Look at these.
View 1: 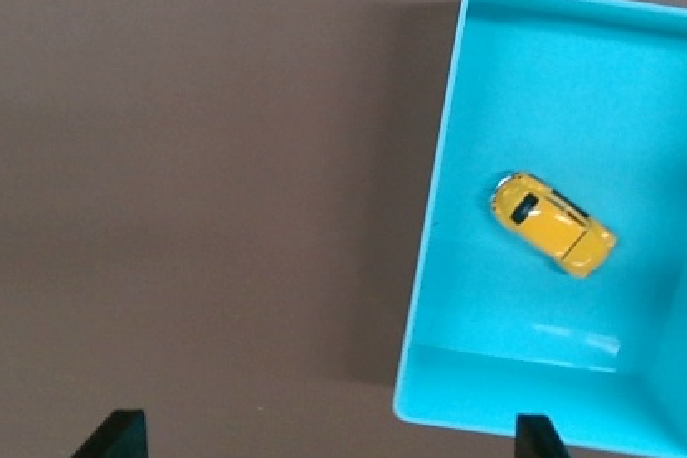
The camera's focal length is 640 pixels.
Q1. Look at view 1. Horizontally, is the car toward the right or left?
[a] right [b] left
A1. [a] right

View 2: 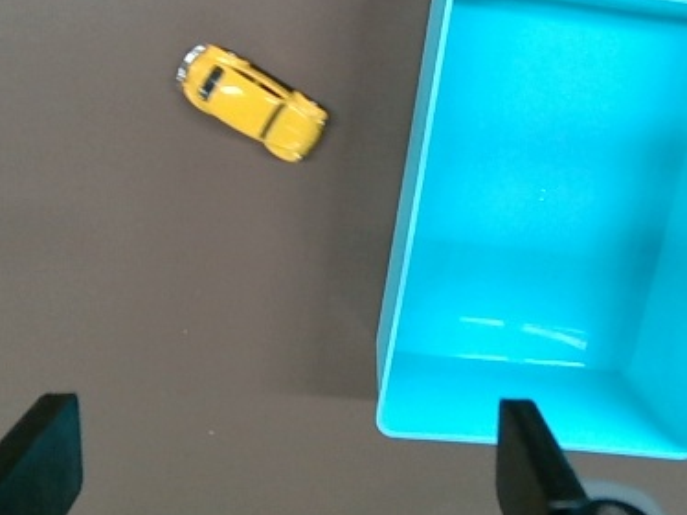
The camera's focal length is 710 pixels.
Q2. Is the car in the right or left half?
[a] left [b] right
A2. [a] left

